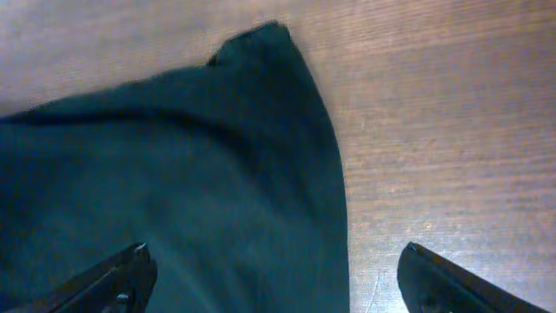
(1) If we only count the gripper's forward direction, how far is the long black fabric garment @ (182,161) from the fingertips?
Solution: approx. 10.4 centimetres
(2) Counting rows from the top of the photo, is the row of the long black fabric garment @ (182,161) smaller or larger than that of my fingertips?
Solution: smaller
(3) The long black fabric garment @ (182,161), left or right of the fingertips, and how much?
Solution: left 6.5 centimetres
